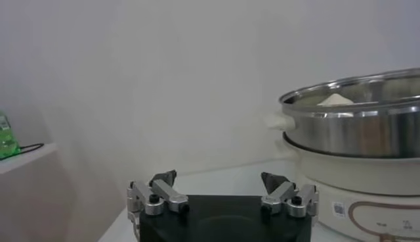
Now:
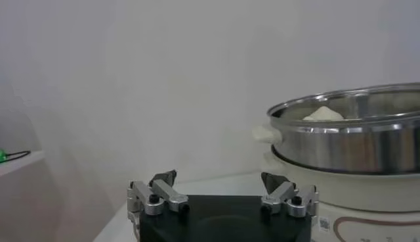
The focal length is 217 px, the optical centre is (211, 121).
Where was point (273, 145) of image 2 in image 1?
[285, 132]
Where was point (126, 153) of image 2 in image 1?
[137, 145]
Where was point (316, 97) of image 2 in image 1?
[328, 85]
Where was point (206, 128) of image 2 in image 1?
[215, 119]
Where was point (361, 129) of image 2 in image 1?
[377, 113]
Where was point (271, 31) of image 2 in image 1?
[280, 19]
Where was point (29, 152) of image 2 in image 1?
[42, 144]
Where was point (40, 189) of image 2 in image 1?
[55, 181]
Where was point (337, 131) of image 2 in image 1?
[352, 115]
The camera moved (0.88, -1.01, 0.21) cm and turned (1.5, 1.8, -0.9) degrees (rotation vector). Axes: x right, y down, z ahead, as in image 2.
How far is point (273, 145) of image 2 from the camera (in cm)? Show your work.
Match in image 1: (285, 132)
Lens distortion: small
With the camera's turn undone = (285, 132) rotated by (-1.5, -1.8, 0.9) degrees = (277, 139)
Parallax in y = 139 - 145 = -6 px, too small to triangulate
Depth by eye: about 40.9 cm
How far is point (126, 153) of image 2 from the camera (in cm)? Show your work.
Match in image 1: (137, 145)
Lens distortion: small
With the camera's turn undone = (137, 145) rotated by (-1.5, -1.8, 0.9) degrees = (129, 150)
Parallax in x = 129 - 126 = 3 px, too small to triangulate
Depth by eye: about 71.2 cm
